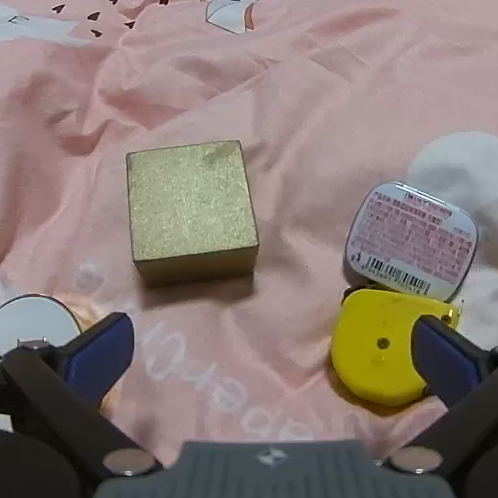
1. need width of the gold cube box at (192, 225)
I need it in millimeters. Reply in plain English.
The breadth of the gold cube box at (192, 225) is about 56 mm.
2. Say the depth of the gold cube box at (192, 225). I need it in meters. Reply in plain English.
The distance from the camera to the gold cube box at (192, 225) is 0.218 m.
